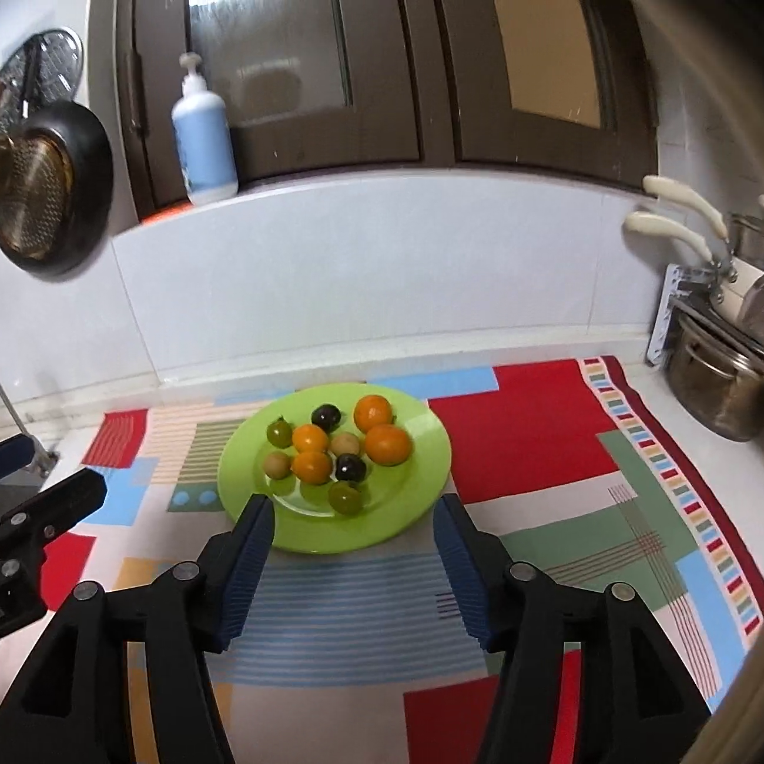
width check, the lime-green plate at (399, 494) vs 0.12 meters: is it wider Yep
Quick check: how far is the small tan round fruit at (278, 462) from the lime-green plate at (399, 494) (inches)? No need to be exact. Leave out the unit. 4
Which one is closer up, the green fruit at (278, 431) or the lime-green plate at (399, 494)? lime-green plate
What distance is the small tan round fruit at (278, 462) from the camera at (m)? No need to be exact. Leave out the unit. 0.32
